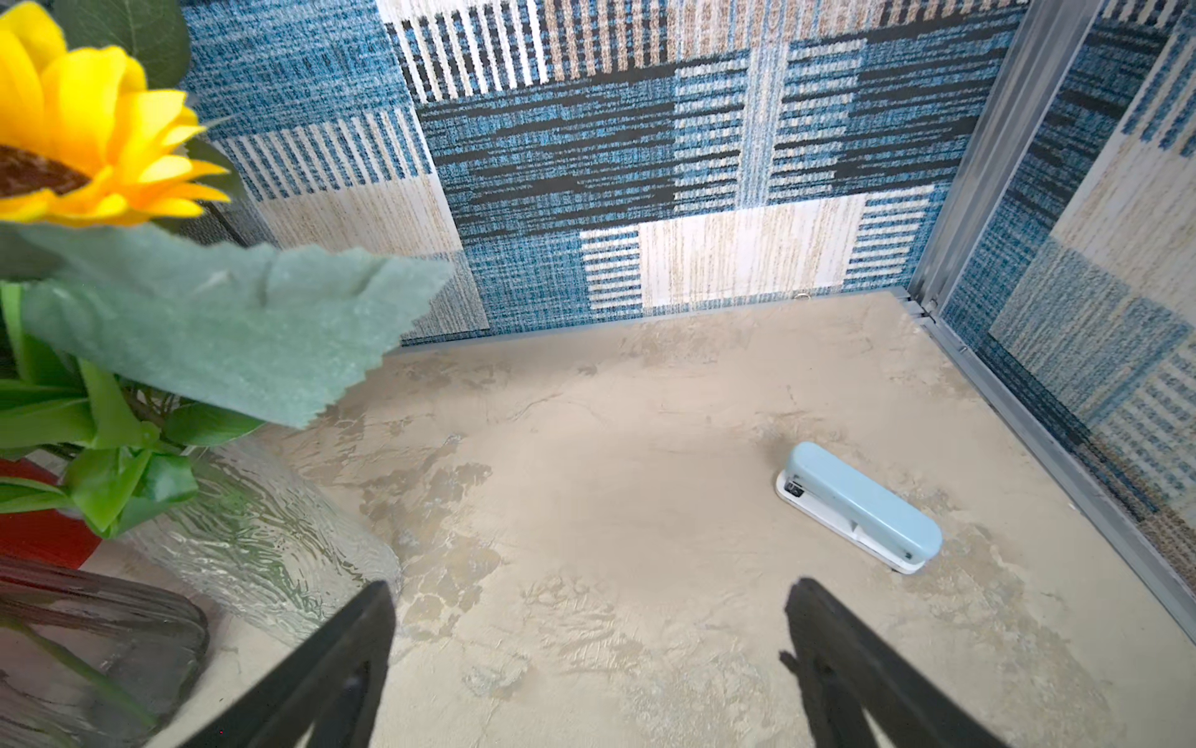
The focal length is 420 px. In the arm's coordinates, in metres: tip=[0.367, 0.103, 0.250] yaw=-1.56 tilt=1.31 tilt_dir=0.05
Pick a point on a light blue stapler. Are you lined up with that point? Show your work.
Light blue stapler: at (857, 505)
Going straight down, the gripper lands: below the image
Error right in the image ≈ 0.162 m
Error up in the image ≈ 0.128 m
Image right, in the arm's axes = (cos(yaw), sin(yaw)) = (cos(-1.56), sin(-1.56)) = (0.011, -1.000)
Image up, in the arm's axes = (-sin(yaw), cos(yaw)) = (1.000, 0.011)
Move = error right × image right + error up × image up = 0.162 × (0.011, -1.000) + 0.128 × (1.000, 0.011) = (0.130, -0.161) m
Target = tip + move = (0.367, 0.103) + (0.130, -0.161) = (0.497, -0.058) m
Distance to move = √(0.130² + (-0.161)²) = 0.207 m
Lined up (within 0.02 m)? 0.207 ≥ 0.02, so no
